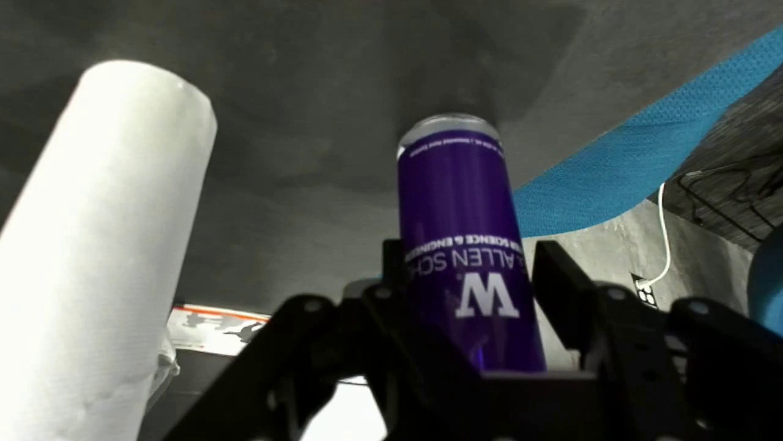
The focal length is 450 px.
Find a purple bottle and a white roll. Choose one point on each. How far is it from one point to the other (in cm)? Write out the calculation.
Purple bottle: at (468, 288), depth ≈ 13.9 cm
White roll: at (96, 231), depth ≈ 14.0 cm
Difference across the image ≈ 11.7 cm
Depth difference = 14.0 - 13.9 = 0.1 cm
Distance = √(difference across the image² + depth difference²) = √(11.7² + 0.1²) = 11.7 cm
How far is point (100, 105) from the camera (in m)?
0.159
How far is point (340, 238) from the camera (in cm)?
30.3
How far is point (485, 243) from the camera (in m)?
0.147
